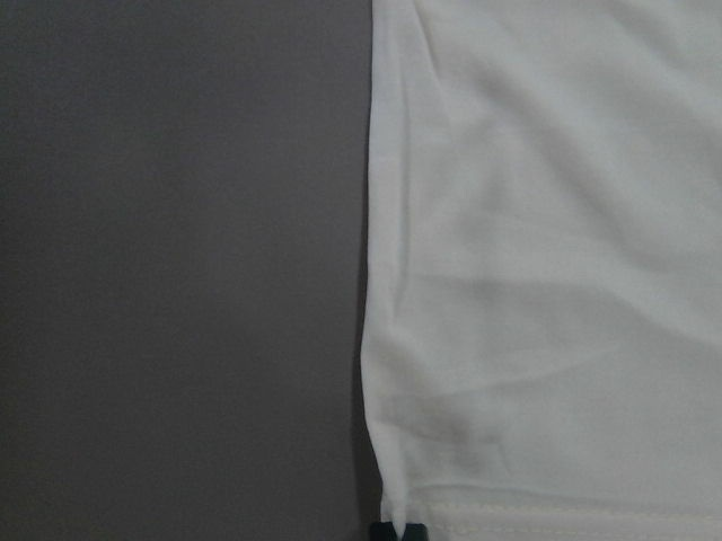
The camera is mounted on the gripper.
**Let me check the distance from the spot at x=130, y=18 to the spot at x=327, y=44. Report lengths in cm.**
Approximately 6.2 centimetres

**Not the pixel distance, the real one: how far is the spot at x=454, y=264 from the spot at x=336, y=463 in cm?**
Approximately 7.1 centimetres

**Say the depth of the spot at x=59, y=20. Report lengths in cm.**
Approximately 16.3 centimetres

